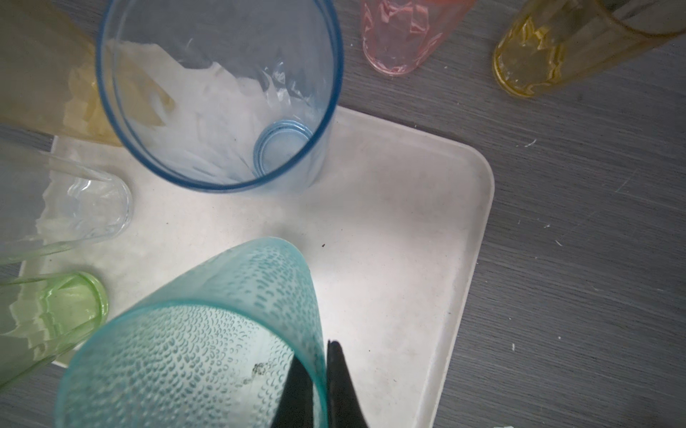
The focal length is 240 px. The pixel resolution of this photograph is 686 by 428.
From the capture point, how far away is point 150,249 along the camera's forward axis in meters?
0.22

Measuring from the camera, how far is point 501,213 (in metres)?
0.22

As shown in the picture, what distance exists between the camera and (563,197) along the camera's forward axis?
0.22 metres

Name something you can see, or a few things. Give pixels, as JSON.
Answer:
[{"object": "dimpled teal glass", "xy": [223, 314]}]

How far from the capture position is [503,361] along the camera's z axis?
0.22 m

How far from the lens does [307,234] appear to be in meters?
0.22

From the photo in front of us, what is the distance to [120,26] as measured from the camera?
3.19 inches

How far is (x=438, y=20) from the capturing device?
153 millimetres

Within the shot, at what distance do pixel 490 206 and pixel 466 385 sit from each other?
15.3cm

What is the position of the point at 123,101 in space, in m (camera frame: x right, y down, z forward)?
(-0.073, -0.037, 0.084)

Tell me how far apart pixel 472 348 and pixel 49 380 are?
1.283 feet

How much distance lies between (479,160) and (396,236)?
95 mm

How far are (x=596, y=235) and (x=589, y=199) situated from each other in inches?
1.24

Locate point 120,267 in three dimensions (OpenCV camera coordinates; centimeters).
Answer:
(-19.4, 4.4, 21.9)

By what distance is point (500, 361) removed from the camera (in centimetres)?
21.8
